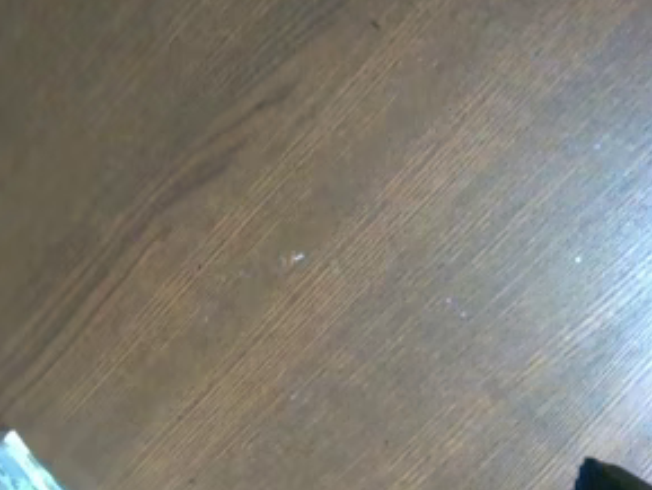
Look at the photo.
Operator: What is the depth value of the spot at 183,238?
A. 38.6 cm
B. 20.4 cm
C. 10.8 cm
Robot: A
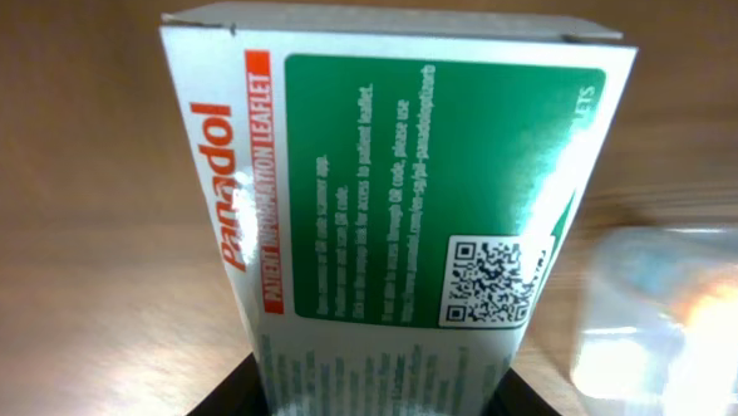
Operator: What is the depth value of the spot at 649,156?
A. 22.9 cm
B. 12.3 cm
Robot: A
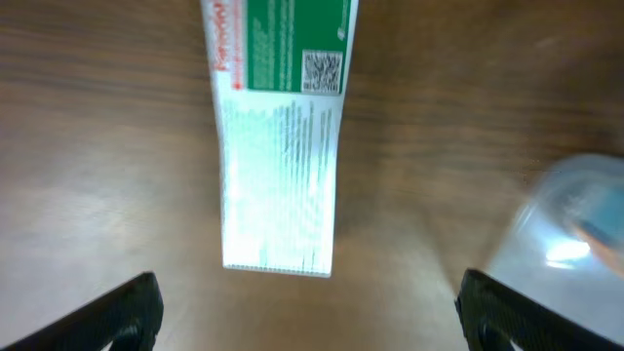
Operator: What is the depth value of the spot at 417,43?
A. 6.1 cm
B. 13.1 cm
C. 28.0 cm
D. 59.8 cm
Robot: B
